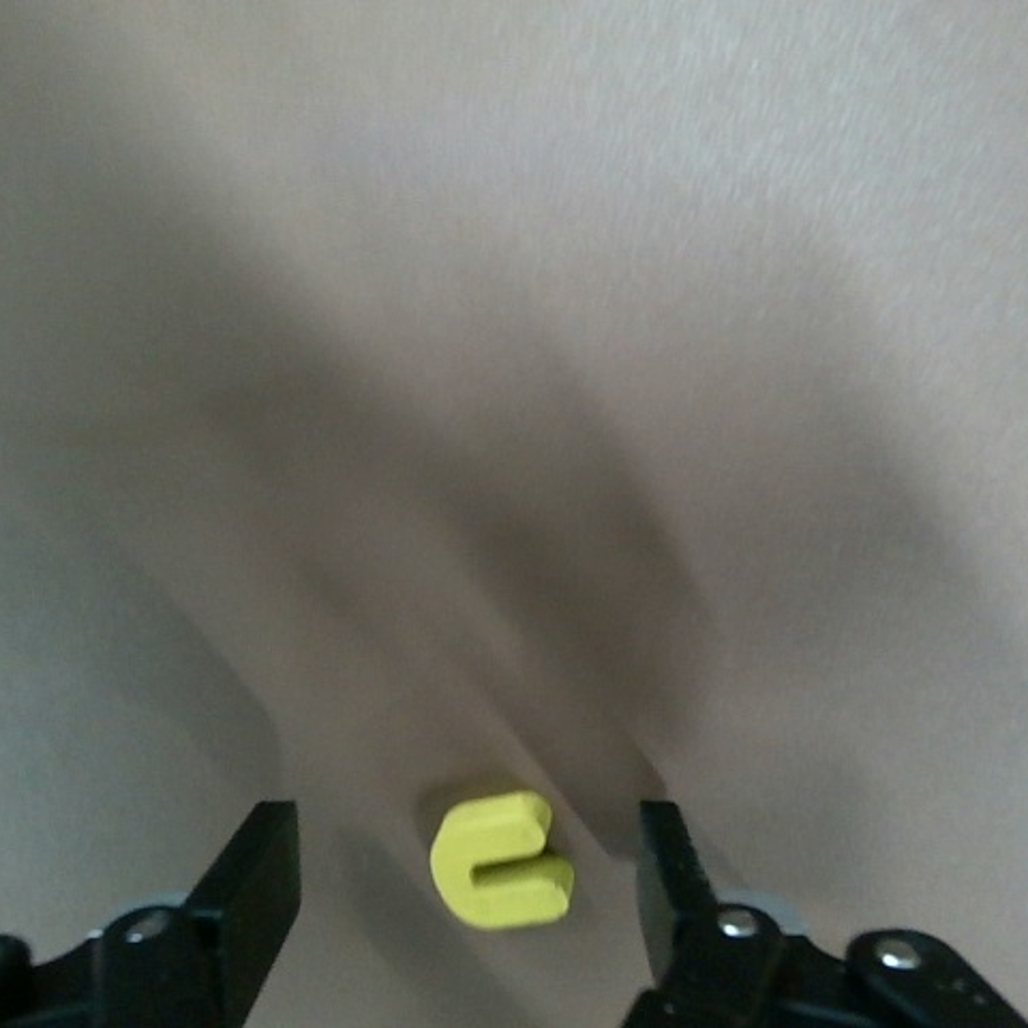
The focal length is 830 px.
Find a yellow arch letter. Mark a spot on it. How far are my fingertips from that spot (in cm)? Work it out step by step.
Where the fingertips would meet: pixel (466, 837), depth ≈ 16.4 cm
Yellow arch letter: pixel (502, 864), depth ≈ 16.1 cm
Ahead = object depth - fingertip depth = 16.1 - 16.4 = -0.3 cm
Right of the fingertips ≈ 0.7 cm
Down from the fingertips ≈ 0.4 cm
Distance = √(ahead² + right² + down²) = √((-0.3)² + 0.7² + 0.4²) = 0.9 cm
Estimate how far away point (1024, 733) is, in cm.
13.7
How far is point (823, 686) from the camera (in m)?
0.141
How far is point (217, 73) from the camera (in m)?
0.128
